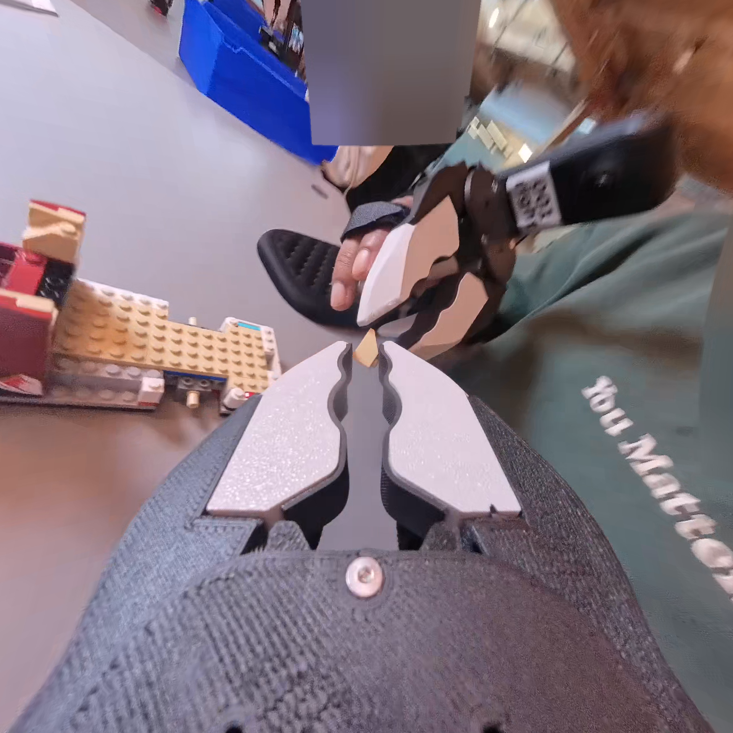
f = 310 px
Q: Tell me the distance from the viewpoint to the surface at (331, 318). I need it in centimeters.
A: approximately 30.6 cm
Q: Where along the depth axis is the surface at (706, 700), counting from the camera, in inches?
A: approximately 5.4 in
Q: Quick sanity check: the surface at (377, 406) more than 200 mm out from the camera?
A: yes
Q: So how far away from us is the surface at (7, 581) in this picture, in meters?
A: approximately 0.101 m
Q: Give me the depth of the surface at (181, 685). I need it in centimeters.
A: approximately 3.9 cm
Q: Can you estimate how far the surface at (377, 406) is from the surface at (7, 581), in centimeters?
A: approximately 22.6 cm
